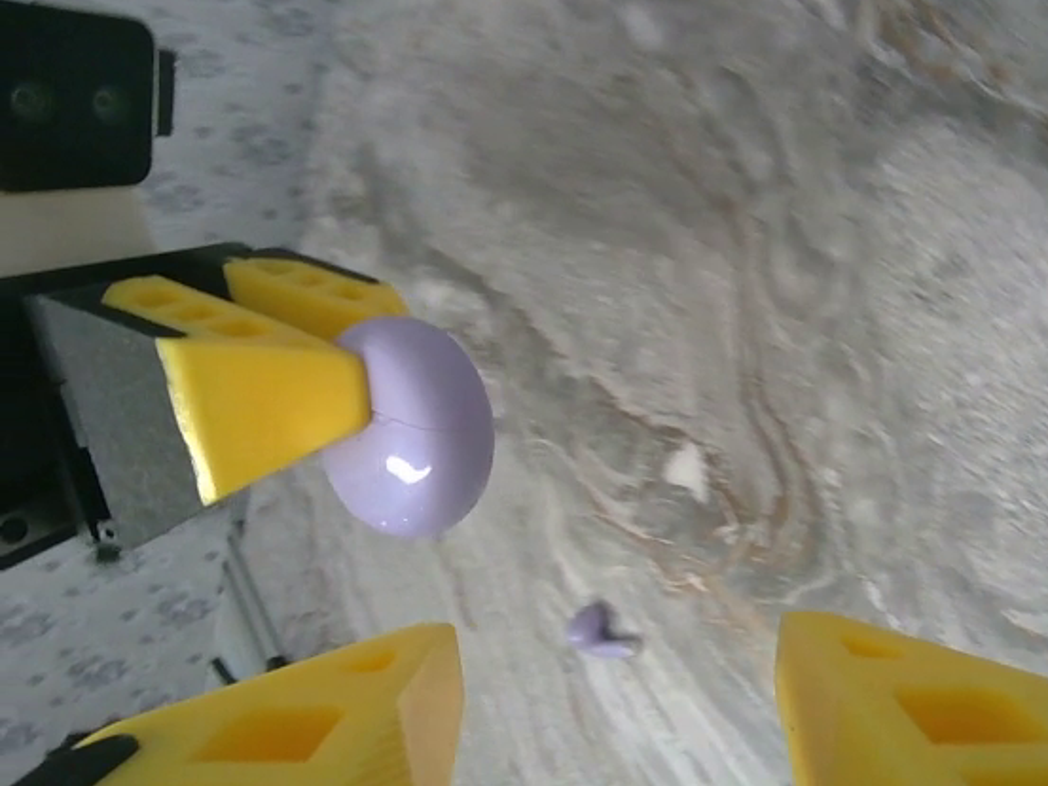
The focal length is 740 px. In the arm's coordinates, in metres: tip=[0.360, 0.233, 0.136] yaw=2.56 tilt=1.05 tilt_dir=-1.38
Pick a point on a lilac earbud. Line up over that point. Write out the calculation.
Lilac earbud: pixel (410, 474)
Spot straight below the gripper: (1025, 594)
Offset right in the picture ≈ -0.066 m
Offset up in the picture ≈ 0.027 m
Picture right, in the arm's axes = (cos(yaw), sin(yaw)) = (cos(2.56), sin(2.56)) = (-0.836, 0.549)
Picture up, in the arm's axes = (-sin(yaw), cos(yaw)) = (-0.549, -0.836)
Move = offset right · picture right + offset up · picture up = -0.066 · (-0.836, 0.549) + 0.027 · (-0.549, -0.836) = (0.040, -0.059) m
Target = tip + move = (0.360, 0.233) + (0.040, -0.059) = (0.400, 0.174) m
Distance to move = √(0.040² + (-0.059)²) = 0.071 m
Already lined up (within 0.02 m)? 0.071 ≥ 0.02, so no
